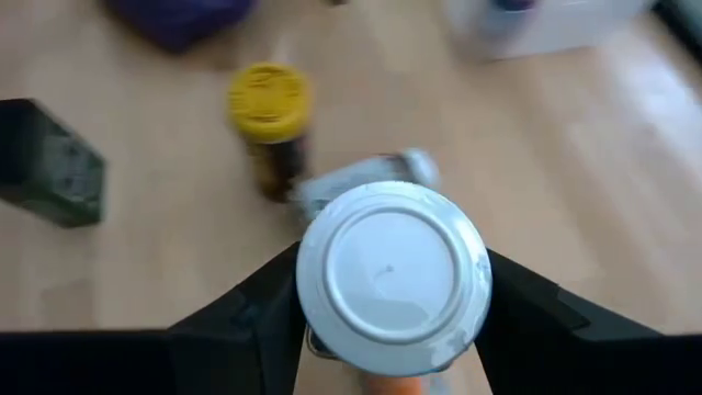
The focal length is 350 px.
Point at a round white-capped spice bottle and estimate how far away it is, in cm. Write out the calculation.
Position in the image: (392, 273)
Edges: (296, 278), (491, 278)
Apparent size = 491 − 296 = 195 px
Physical size ≈ 4.5 cm
Depth = focal length × physical size / apparent size = 350 × 4.5 / 195 = 8.1 cm
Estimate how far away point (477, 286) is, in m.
0.08
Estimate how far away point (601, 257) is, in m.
0.30
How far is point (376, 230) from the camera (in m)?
0.09
